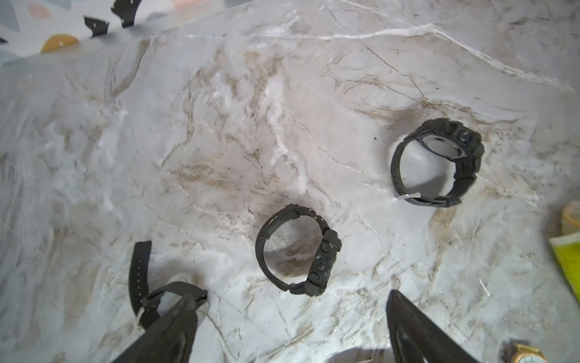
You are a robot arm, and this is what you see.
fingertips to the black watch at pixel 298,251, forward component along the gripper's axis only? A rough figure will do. 10 cm in the pointing direction.
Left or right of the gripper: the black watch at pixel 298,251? Easy: right.
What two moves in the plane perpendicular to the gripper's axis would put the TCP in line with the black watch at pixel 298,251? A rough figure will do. Move the gripper 1 cm to the right and 6 cm down.
